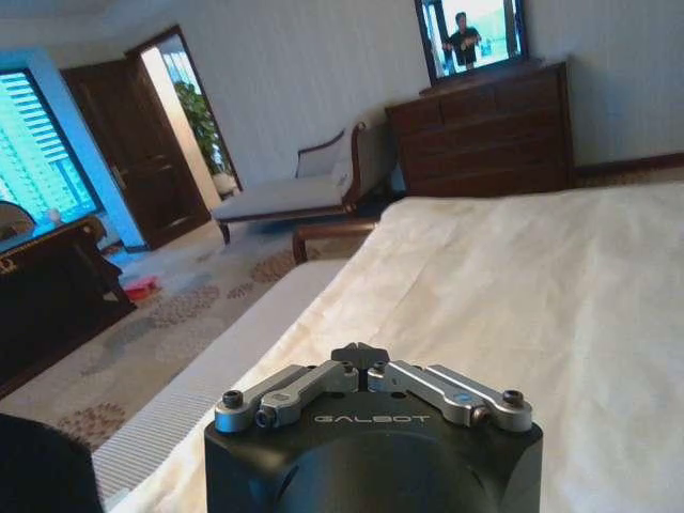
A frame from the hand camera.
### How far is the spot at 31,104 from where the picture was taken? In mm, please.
4338

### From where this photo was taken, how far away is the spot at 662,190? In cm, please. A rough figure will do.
120

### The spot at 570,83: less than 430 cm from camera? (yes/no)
Yes.

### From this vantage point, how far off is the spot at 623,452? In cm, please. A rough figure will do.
54

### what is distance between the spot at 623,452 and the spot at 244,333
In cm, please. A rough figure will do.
120

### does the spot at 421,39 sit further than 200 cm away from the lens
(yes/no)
Yes.

